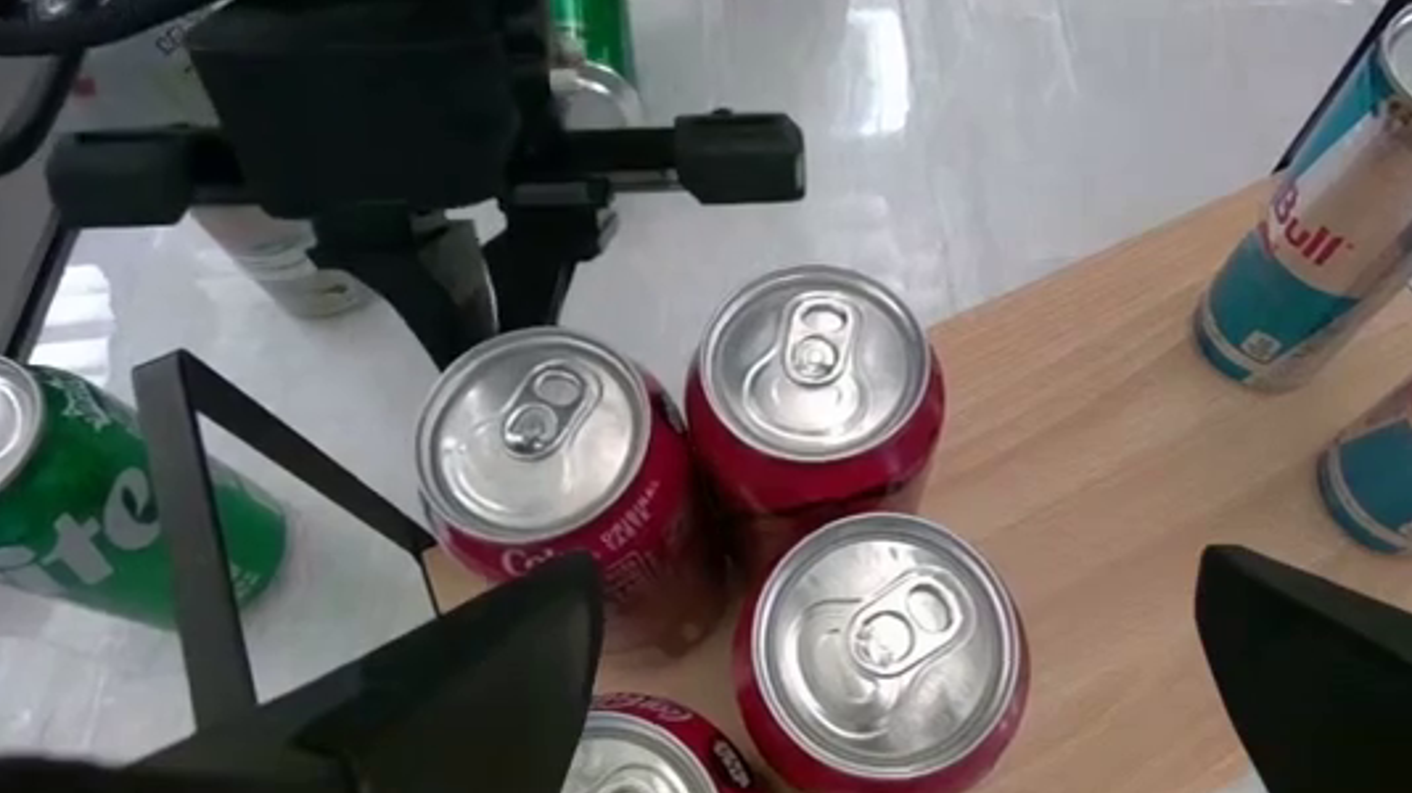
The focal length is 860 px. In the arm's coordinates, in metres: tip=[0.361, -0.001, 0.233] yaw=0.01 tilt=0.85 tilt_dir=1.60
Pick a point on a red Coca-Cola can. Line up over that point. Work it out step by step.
Red Coca-Cola can: pixel (881, 656)
Going straight down, the gripper lands at: (884, 719)
Error right in the picture ≈ -0.001 m
Error up in the picture ≈ 0.013 m
Picture right, in the arm's axes = (cos(yaw), sin(yaw)) = (cos(0.01), sin(0.01)) = (1.000, 0.010)
Picture up, in the arm's axes = (-sin(yaw), cos(yaw)) = (-0.010, 1.000)
Move = error right × picture right + error up × picture up = -0.001 × (1.000, 0.010) + 0.013 × (-0.010, 1.000) = (-0.001, 0.013) m
Target = tip + move = (0.361, -0.001) + (-0.001, 0.013) = (0.360, 0.012) m
Distance to move = √((-0.001)² + 0.013²) = 0.013 m
Lined up already (within 0.02 m)? 0.013 < 0.02, so yes
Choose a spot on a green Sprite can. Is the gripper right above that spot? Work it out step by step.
Green Sprite can: pixel (593, 77)
Going straight down, the gripper lands at: (884, 719)
Error right in the picture ≈ -0.123 m
Error up in the picture ≈ 0.308 m
Picture right, in the arm's axes = (cos(yaw), sin(yaw)) = (cos(0.01), sin(0.01)) = (1.000, 0.010)
Picture up, in the arm's axes = (-sin(yaw), cos(yaw)) = (-0.010, 1.000)
Move = error right × picture right + error up × picture up = -0.123 × (1.000, 0.010) + 0.308 × (-0.010, 1.000) = (-0.126, 0.307) m
Target = tip + move = (0.361, -0.001) + (-0.126, 0.307) = (0.235, 0.306) m
Distance to move = √((-0.126)² + 0.307²) = 0.332 m
Lined up (within 0.02 m)? 0.332 ≥ 0.02, so no
